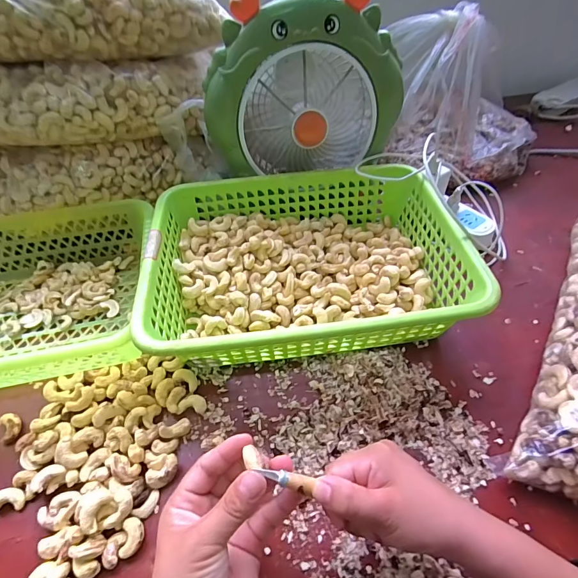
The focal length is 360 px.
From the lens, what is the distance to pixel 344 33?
1.379ft

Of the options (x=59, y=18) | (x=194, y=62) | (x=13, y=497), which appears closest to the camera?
(x=13, y=497)

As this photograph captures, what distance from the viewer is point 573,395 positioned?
0.994 ft

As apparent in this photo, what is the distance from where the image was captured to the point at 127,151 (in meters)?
0.49

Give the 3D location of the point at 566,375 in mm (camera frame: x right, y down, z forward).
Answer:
(248, 77, 318)

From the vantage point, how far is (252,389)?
1.242ft

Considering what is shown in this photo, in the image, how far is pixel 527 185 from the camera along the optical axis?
2.096 ft

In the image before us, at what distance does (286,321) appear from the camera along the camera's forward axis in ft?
1.36

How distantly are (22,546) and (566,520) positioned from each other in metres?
0.45

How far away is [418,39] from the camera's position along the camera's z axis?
0.60 metres

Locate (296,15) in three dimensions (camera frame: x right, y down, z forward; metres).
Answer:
(0.008, -0.312, 0.407)

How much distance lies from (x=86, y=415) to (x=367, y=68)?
0.51 metres

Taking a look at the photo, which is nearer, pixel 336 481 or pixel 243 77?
pixel 336 481

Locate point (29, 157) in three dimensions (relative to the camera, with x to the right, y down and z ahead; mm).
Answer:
(-351, -178, 481)

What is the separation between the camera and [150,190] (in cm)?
53.0

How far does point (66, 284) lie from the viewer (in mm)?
474

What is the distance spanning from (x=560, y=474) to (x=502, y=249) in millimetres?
300

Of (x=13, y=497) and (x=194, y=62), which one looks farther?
(x=194, y=62)

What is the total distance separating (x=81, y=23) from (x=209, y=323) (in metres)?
0.37

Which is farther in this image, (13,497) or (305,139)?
(305,139)

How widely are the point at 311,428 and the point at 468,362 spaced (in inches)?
7.54

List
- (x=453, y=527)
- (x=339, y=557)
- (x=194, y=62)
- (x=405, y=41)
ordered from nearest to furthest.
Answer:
(x=453, y=527) < (x=339, y=557) < (x=194, y=62) < (x=405, y=41)

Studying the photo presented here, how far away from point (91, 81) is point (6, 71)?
91mm
